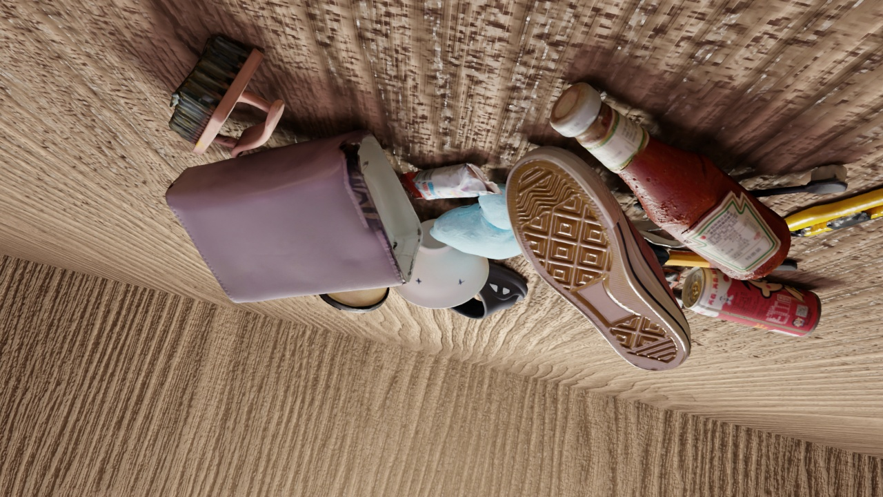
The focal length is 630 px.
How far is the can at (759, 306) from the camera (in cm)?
70.1
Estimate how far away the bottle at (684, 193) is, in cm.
44.0
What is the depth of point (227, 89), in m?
0.477
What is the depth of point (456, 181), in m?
0.580
